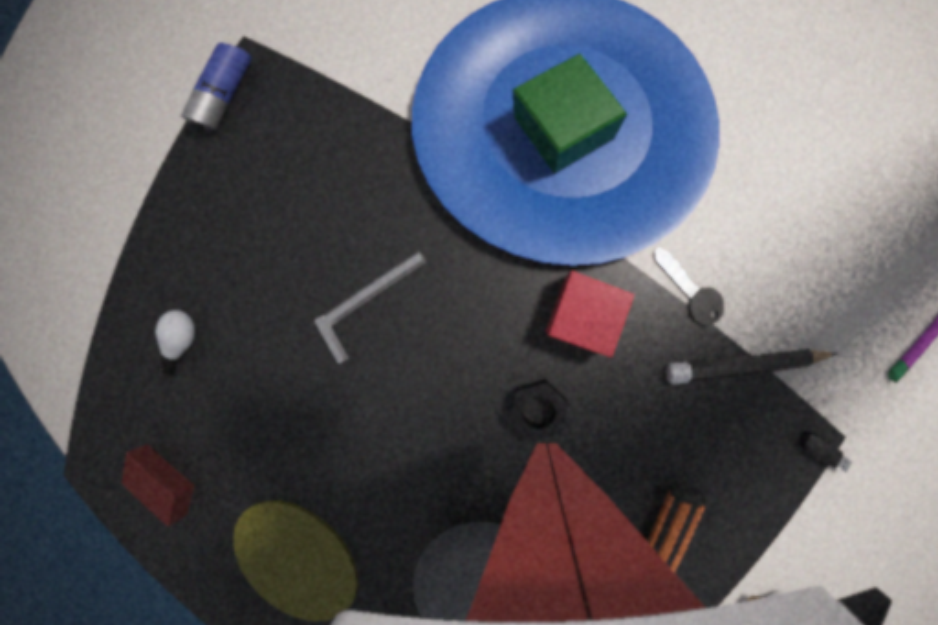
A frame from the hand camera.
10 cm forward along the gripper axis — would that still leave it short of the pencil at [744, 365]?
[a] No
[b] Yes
[a]
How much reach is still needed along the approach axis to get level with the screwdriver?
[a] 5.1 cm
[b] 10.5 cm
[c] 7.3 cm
[a]
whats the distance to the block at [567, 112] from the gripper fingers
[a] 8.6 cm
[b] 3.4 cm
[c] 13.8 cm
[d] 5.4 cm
[c]
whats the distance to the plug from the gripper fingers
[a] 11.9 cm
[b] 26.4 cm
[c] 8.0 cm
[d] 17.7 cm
[d]
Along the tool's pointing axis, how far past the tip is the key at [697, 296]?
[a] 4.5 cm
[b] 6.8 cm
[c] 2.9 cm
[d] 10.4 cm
[b]
